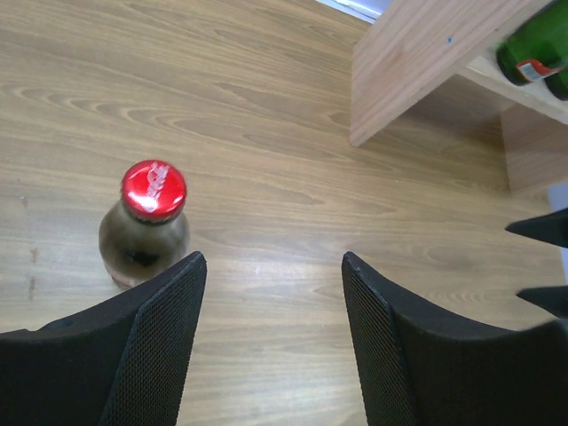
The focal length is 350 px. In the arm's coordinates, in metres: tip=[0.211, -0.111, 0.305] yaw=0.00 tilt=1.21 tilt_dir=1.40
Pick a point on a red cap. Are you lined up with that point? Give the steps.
Red cap: at (154, 191)
Going straight down, the gripper lands at: (179, 301)
Error right in the picture ≈ -0.050 m
Error up in the picture ≈ 0.028 m
Picture right, in the arm's axes = (cos(yaw), sin(yaw)) = (cos(0.00), sin(0.00)) = (1.000, 0.000)
Picture up, in the arm's axes = (-sin(yaw), cos(yaw)) = (0.000, 1.000)
Move = error right × picture right + error up × picture up = -0.050 × (1.000, 0.000) + 0.028 × (0.000, 1.000) = (-0.050, 0.028) m
Target = tip + move = (0.211, -0.111) + (-0.050, 0.028) = (0.161, -0.083) m
Distance to move = √((-0.050)² + 0.028²) = 0.057 m
Lined up (within 0.02 m)? 0.057 ≥ 0.02, so no
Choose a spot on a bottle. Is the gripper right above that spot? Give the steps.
Bottle: at (138, 239)
Going straight down, the gripper lands at: (179, 301)
Error right in the picture ≈ -0.054 m
Error up in the picture ≈ 0.018 m
Picture right, in the arm's axes = (cos(yaw), sin(yaw)) = (cos(0.00), sin(0.00)) = (1.000, 0.000)
Picture up, in the arm's axes = (-sin(yaw), cos(yaw)) = (0.000, 1.000)
Move = error right × picture right + error up × picture up = -0.054 × (1.000, 0.000) + 0.018 × (0.000, 1.000) = (-0.054, 0.018) m
Target = tip + move = (0.211, -0.111) + (-0.054, 0.018) = (0.157, -0.093) m
Distance to move = √((-0.054)² + 0.018²) = 0.057 m
Lined up (within 0.02 m)? 0.057 ≥ 0.02, so no
